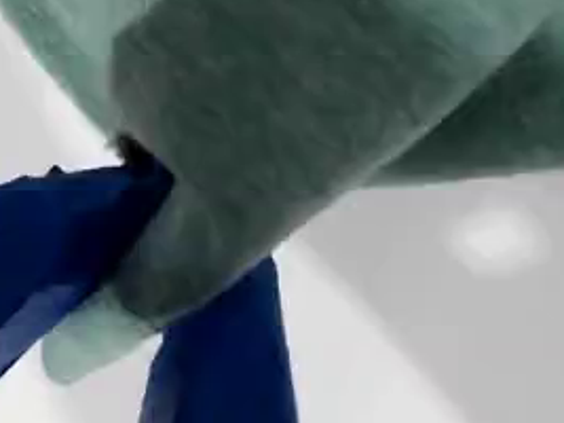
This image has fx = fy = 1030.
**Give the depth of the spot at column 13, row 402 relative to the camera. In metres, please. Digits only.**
0.202

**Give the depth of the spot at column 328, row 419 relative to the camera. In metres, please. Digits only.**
0.168

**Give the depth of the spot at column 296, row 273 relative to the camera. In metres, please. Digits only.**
0.156

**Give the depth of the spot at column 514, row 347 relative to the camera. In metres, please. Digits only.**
0.146

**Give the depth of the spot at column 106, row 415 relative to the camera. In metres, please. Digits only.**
0.192

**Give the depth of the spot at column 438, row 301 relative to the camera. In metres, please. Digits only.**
0.147

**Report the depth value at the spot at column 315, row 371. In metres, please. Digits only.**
0.164

